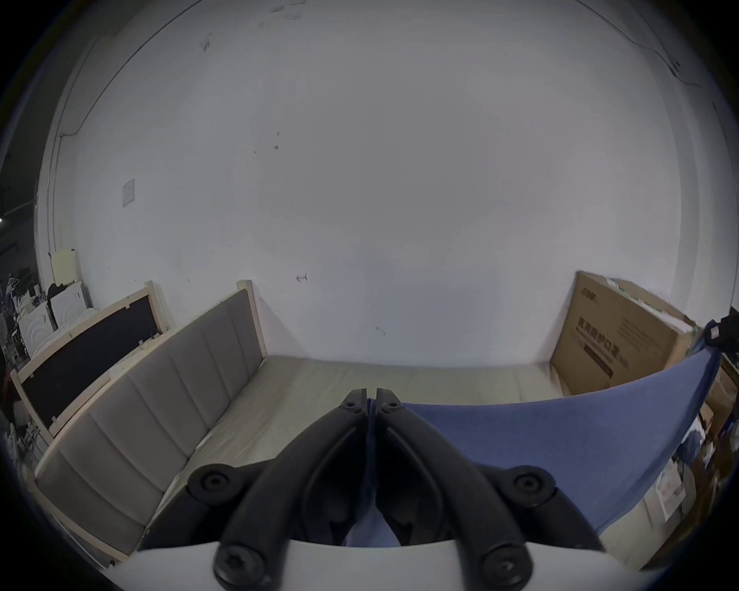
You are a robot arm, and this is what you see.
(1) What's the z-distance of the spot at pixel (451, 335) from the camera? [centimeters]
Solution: 92.0 centimeters
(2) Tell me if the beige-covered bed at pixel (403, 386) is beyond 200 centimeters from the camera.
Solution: no
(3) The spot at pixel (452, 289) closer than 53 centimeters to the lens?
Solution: no
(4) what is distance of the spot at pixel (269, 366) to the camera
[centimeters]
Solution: 95.2 centimeters
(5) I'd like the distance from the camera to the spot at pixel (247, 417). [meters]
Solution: 0.662 meters
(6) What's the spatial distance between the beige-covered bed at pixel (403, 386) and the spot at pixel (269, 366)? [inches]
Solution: 24.1 inches
